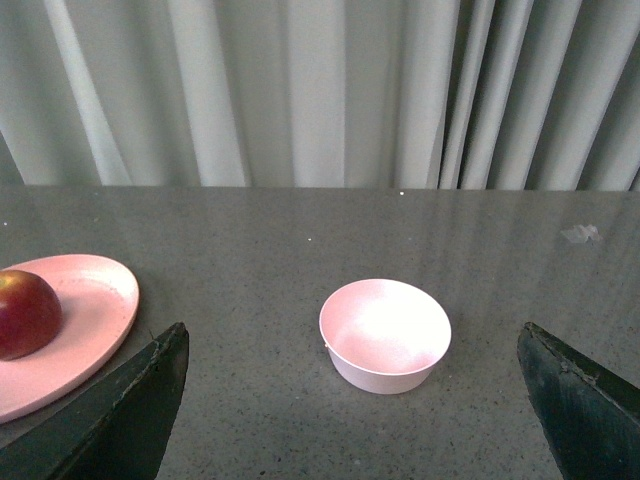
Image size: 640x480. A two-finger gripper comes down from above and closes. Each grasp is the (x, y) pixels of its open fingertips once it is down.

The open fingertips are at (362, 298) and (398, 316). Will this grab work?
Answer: No

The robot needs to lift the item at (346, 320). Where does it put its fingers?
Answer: [[409, 344], [464, 352]]

